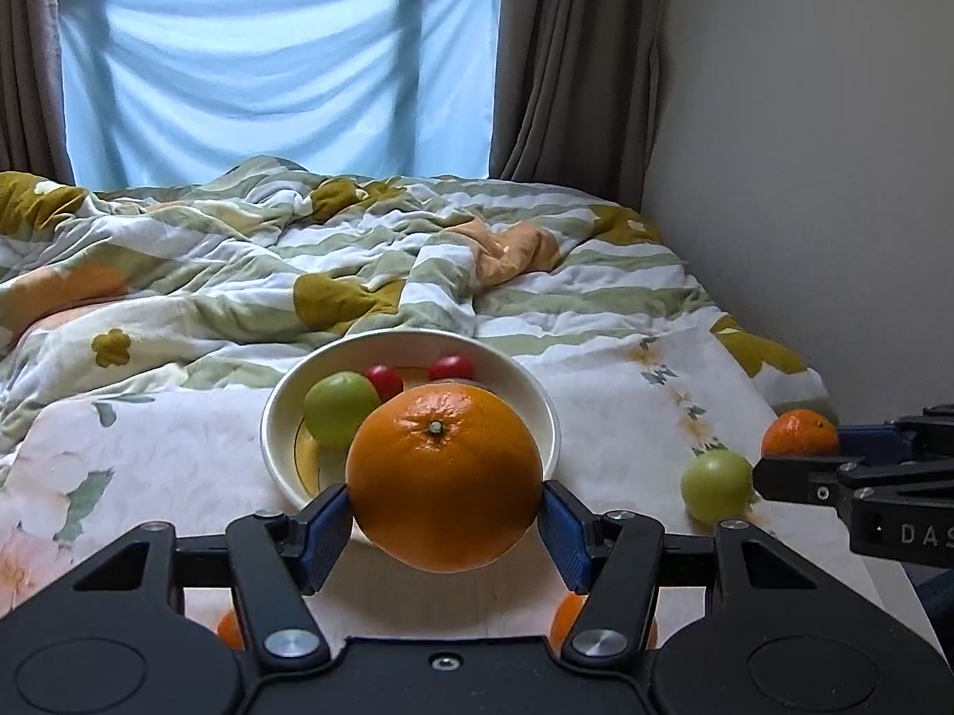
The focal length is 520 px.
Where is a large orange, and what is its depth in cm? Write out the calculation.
Location: (443, 474)
Endpoints: (350, 496), (540, 459)
Apparent size = sqrt((540 - 350)^2 + (496 - 459)^2) = 194 px
Actual size: about 5.0 cm
Depth = focal length * actual size / apparent size = 520 * 5.0 / 194 = 13.4 cm
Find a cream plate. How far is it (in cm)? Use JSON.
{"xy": [295, 459], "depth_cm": 33.7}
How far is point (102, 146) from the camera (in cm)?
121.9
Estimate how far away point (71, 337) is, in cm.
64.4
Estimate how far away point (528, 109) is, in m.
1.282
